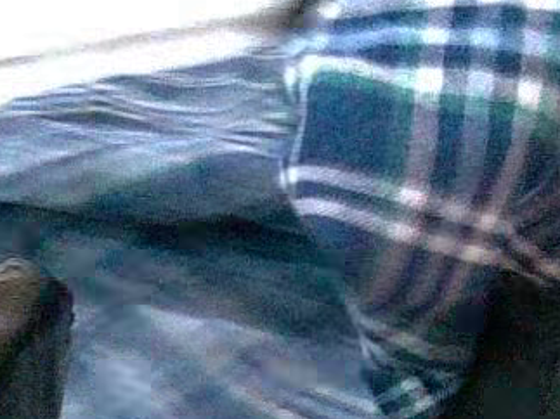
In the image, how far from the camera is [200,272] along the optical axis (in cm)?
11.8

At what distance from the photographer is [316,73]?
8.2cm

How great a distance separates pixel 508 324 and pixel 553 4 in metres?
0.034

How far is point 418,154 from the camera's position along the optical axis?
76 millimetres

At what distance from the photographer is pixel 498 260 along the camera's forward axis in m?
0.081

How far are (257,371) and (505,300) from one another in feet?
0.130

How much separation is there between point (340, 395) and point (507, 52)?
50mm

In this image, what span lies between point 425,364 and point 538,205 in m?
0.023

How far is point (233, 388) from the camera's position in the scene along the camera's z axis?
0.357 feet

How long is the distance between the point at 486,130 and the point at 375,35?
0.017m

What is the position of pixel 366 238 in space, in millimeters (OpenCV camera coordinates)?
(9, 3, 77)

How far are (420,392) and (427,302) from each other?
16 millimetres

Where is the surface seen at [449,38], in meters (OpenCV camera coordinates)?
(0.018, -0.018, 0.078)

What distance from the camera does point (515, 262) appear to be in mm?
89

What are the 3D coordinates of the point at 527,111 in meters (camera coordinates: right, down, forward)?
(0.025, -0.010, 0.075)

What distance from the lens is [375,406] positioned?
0.309 feet

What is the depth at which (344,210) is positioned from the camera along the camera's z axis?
7.8 centimetres

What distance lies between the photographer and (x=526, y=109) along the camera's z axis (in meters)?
0.075
